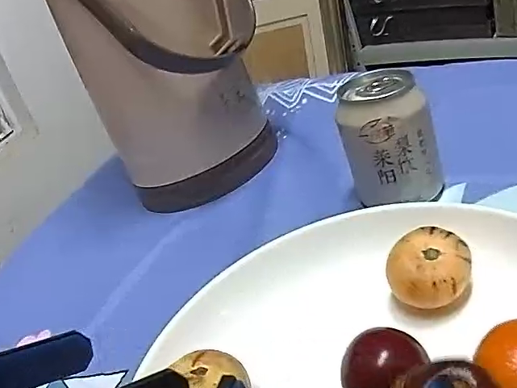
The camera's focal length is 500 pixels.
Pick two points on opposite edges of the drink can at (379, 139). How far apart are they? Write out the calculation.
Real size ~ 6.2 cm
Edges: (343, 147), (433, 129)
Size in pixels = sqrt((433 - 343)**2 + (147 - 129)**2) = 92 px
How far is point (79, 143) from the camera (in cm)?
133.1
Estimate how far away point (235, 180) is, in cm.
45.0
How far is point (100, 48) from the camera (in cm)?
35.2
